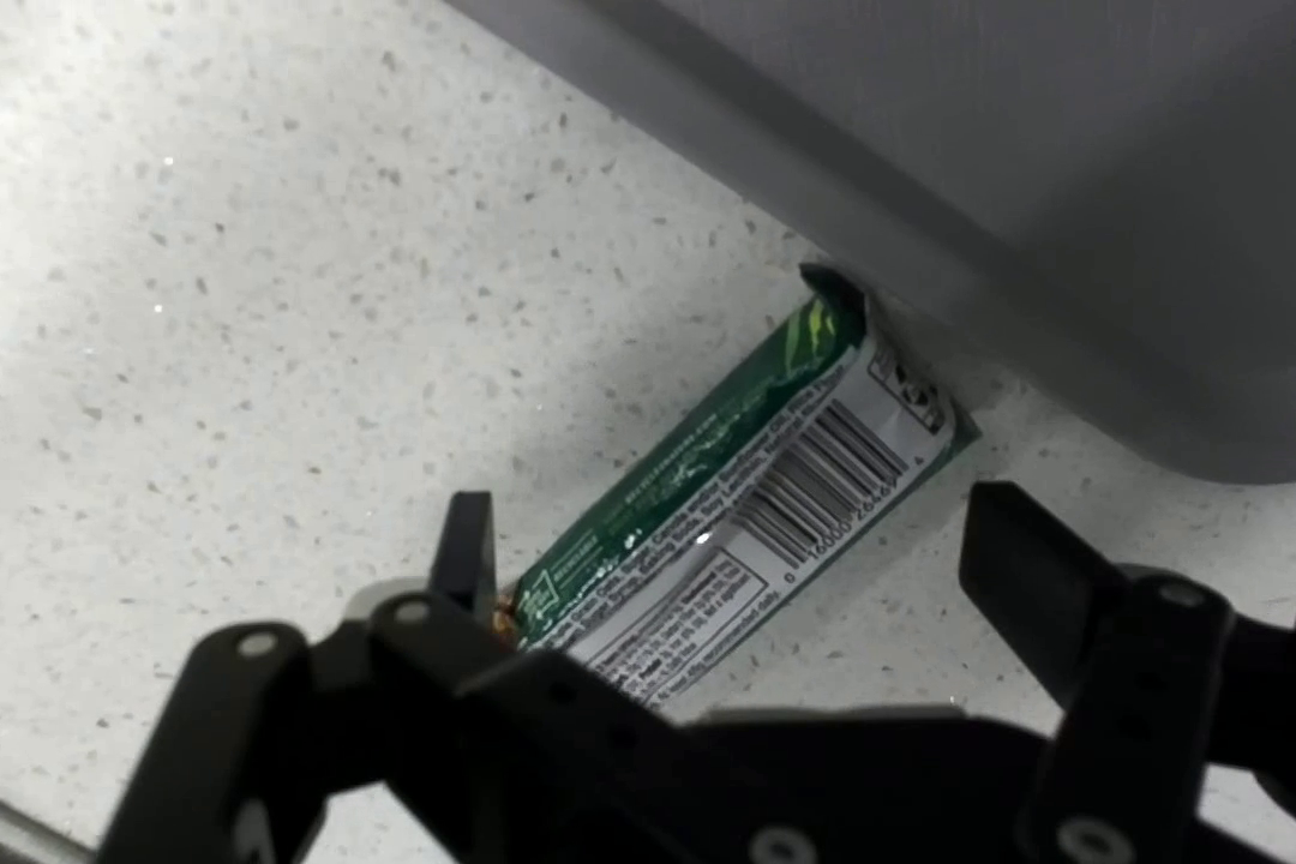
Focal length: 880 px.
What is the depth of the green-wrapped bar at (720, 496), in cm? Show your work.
Real size ≈ 4.4 cm
Opposite edges: (667, 435), (800, 589)
Apparent size = sqrt((800 - 667)^2 + (589 - 435)^2) = 203 px
Distance = focal length * real size / apparent size = 880 * 4.4 / 203 = 19.1 cm
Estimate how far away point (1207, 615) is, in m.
0.11
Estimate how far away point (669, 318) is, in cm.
18.4
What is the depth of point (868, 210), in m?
0.16
